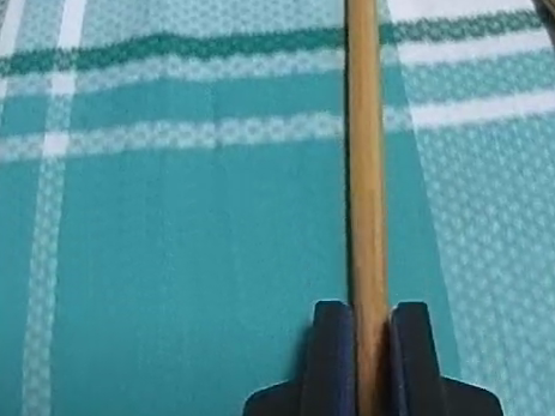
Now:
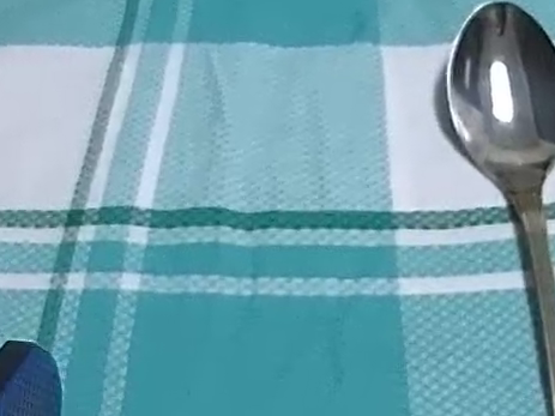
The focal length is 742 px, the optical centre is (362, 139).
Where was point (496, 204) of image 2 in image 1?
[523, 7]
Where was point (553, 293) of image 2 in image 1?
out of view
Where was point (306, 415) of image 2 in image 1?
[305, 301]
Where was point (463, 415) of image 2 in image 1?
[517, 283]
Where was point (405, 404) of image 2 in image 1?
[439, 274]
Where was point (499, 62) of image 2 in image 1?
out of view
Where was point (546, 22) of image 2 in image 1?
out of view
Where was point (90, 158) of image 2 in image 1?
out of view
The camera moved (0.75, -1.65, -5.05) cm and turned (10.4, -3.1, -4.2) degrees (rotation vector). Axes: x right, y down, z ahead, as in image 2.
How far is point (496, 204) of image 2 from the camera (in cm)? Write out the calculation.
Match in image 1: (523, 7)
Lens distortion: small
With the camera's turn undone = (523, 7) rotated by (-10.4, 3.1, 4.2) degrees = (567, 156)
Parallax in x = 567 - 496 = 71 px
Pixels from centre = 567 - 362 = 205 px
Depth = (focal length × move right - pixels from centre × move ahead) / parallax = (742 × 0.75 - 205 × (-5.05)) / 71 = (556.5 - (-1035.25)) / 71 = 1591.75 / 71 = 22.4 cm
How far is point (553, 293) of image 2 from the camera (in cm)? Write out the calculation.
Match in image 1: out of view, so can't triangulate
Estimated depth ≈ 19.4 cm
